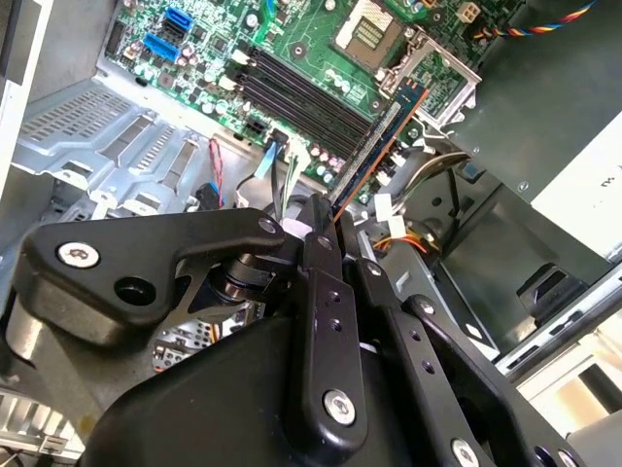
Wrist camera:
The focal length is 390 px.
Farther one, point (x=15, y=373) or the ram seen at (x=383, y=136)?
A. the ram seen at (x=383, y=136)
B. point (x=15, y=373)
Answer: A
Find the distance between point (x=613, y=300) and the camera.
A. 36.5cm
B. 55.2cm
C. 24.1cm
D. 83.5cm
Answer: C
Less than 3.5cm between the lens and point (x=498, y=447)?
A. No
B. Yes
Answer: A
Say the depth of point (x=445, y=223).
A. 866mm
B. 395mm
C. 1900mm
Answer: B
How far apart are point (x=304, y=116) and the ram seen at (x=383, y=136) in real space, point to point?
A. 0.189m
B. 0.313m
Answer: A
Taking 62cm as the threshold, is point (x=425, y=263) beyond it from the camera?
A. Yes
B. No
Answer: B
